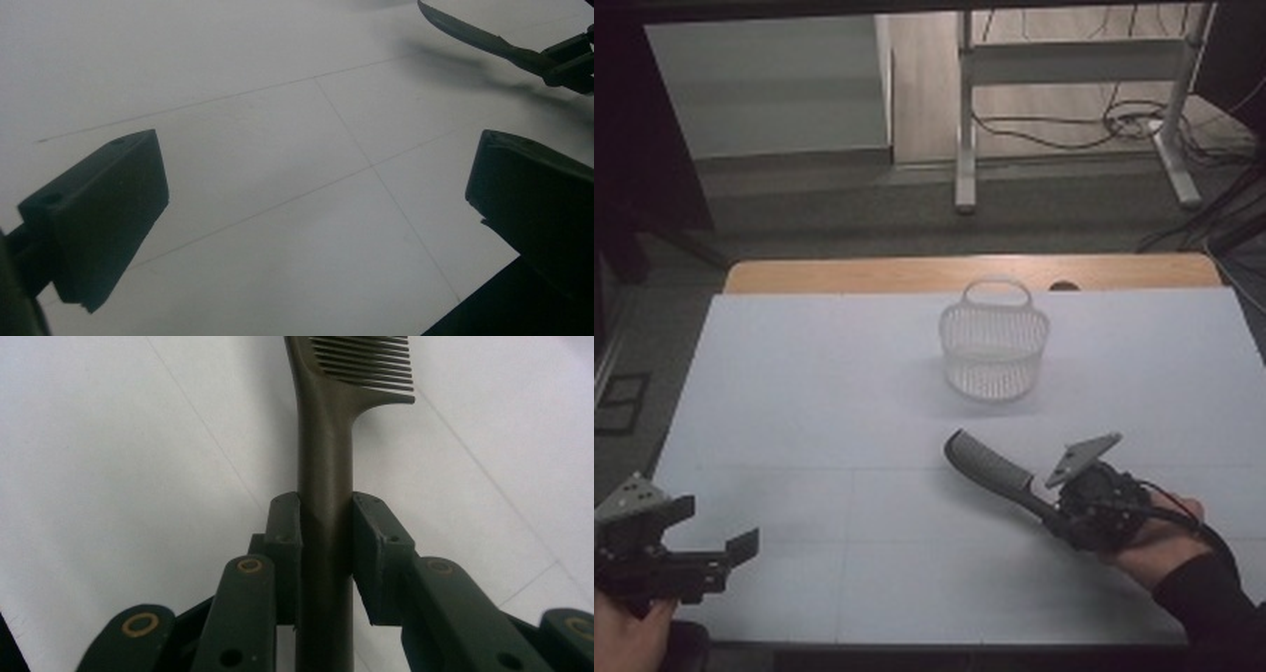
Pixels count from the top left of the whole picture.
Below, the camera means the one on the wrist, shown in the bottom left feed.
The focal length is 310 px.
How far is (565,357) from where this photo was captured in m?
0.147

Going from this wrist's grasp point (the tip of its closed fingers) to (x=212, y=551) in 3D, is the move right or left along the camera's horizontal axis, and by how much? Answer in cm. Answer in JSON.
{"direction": "left", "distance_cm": 4.4}

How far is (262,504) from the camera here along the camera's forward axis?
131 mm

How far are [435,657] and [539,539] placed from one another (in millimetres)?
110

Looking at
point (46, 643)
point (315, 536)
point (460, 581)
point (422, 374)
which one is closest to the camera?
point (460, 581)

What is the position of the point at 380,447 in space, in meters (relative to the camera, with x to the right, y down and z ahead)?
(0.038, -0.025, 0.137)

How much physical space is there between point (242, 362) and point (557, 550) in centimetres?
16.3

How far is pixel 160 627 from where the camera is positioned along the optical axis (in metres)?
0.056

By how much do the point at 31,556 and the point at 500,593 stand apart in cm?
19.6

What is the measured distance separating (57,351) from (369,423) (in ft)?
0.487

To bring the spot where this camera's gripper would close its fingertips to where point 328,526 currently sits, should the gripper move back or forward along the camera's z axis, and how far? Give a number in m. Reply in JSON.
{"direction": "back", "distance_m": 0.027}

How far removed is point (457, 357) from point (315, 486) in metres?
0.114

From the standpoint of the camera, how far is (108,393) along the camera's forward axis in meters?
0.138

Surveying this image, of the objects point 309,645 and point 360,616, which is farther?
point 360,616

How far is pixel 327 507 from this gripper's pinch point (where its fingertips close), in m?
0.027

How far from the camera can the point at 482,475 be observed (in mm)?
136

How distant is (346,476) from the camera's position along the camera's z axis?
89 millimetres

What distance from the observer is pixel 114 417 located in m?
0.136

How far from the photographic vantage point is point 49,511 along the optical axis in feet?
0.421

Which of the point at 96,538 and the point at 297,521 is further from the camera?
the point at 96,538

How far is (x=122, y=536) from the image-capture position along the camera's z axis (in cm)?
12.7

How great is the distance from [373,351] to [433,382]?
65 mm

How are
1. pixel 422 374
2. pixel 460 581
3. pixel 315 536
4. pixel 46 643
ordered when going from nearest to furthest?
1. pixel 460 581
2. pixel 315 536
3. pixel 46 643
4. pixel 422 374

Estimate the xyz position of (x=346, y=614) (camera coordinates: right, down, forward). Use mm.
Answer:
(14, 32, 87)

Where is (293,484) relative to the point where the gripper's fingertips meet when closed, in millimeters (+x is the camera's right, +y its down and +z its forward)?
(-10, -15, 21)

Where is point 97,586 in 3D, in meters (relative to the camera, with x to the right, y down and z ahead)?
(-0.081, 0.034, 0.123)
